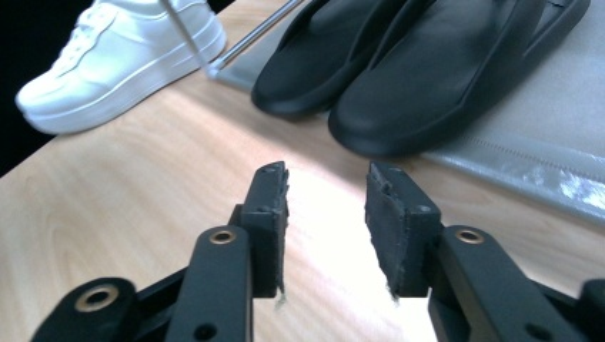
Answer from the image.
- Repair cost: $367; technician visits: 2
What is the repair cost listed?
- The repair cost listed is $367.
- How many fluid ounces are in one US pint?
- 16 fluid ounces
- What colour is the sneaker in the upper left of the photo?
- White
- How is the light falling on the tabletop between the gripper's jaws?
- Bright, with a washed-out glare
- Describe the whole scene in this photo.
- A gripper with two dark jaws reaches over a light wood-grain surface. Ahead of it, a pair of dark open footwear rests on a grey sheet-like surface edged by a metal rod, and a closed lace-up shoe sits at the upper left.
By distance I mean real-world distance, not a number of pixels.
- Length of the straight line joining the spot at pixel <353, 284> and the spot at pixel <318, 218>?
- Estimated: 5.2 cm.
- Compute the depth of the slippers at <428, 70> in camera coordinates.
- Looks like 22.4 cm.
